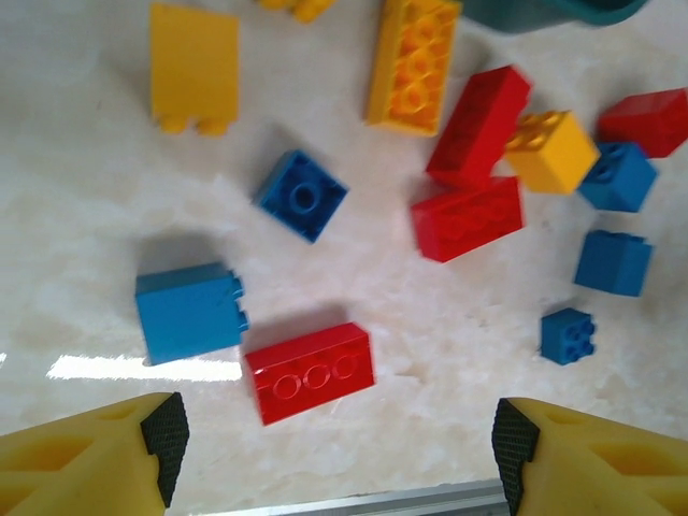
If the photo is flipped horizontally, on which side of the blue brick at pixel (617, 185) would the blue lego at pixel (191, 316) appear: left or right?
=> Right
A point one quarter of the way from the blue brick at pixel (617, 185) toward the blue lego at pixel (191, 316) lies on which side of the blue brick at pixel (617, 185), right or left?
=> Left
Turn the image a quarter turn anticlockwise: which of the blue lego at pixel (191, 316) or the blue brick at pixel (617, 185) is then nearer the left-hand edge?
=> The blue brick
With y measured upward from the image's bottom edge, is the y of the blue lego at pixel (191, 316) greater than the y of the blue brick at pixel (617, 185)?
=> No
